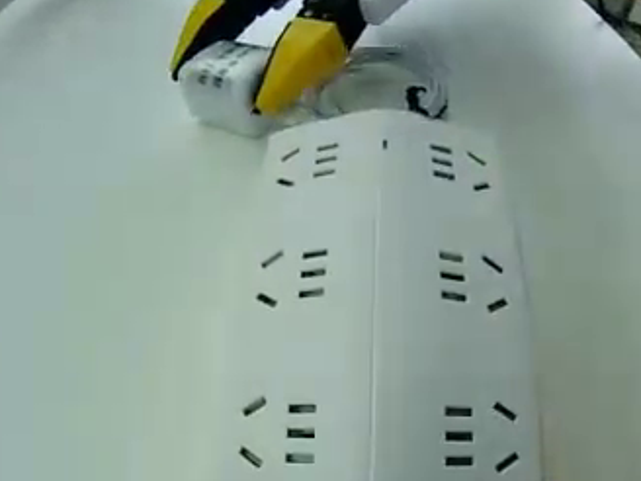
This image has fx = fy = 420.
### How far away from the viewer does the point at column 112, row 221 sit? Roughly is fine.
18 cm

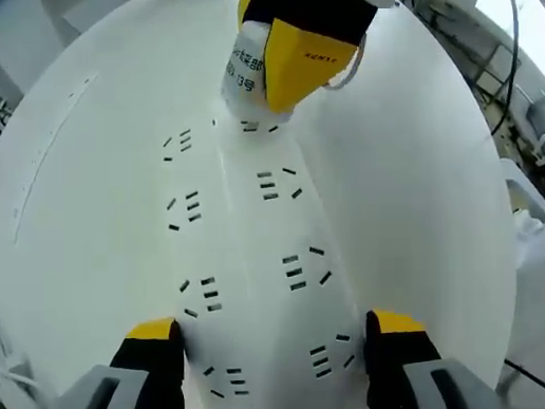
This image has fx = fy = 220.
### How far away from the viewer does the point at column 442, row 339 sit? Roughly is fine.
10 cm

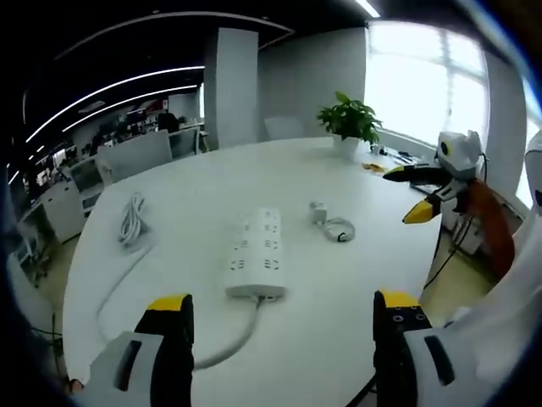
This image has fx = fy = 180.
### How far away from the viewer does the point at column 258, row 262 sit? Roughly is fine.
26 cm

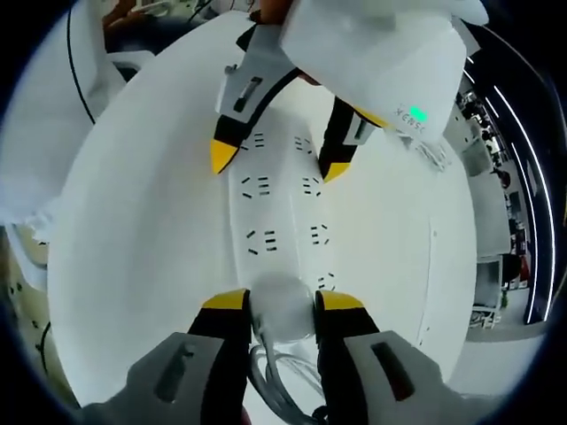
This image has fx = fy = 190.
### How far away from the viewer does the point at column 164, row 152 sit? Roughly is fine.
15 cm

